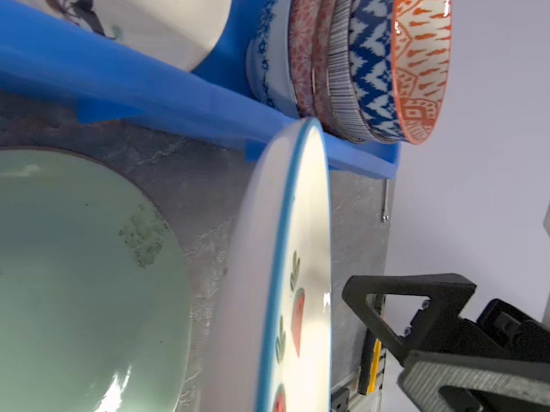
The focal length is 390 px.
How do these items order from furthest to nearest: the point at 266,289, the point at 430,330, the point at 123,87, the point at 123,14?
the point at 430,330 > the point at 123,14 > the point at 123,87 > the point at 266,289

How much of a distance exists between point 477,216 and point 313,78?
0.561 m

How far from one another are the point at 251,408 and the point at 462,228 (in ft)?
2.444

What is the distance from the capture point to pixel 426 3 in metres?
0.319

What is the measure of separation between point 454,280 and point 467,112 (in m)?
0.546

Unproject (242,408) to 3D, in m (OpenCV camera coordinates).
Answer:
(-0.005, 0.029, 0.059)

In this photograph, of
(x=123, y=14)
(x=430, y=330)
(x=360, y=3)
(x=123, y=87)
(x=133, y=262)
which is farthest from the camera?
(x=430, y=330)

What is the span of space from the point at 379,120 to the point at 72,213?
0.187 m

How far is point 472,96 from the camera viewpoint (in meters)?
0.745

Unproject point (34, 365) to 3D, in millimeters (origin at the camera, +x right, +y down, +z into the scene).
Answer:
(-120, 74, 173)

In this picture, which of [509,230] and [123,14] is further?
[509,230]

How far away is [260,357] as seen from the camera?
0.063 meters

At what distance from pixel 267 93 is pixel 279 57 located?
27mm

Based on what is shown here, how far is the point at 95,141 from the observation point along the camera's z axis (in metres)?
0.210

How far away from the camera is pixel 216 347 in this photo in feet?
0.217

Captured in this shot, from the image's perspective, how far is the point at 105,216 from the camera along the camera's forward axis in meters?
0.202

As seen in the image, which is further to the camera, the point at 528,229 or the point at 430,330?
the point at 528,229

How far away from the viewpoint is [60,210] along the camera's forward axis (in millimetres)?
182

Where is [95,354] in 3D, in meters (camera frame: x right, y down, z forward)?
(-0.102, 0.079, 0.204)

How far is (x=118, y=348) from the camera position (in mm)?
220

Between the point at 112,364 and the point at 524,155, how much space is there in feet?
2.305

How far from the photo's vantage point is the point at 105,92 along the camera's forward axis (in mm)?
113
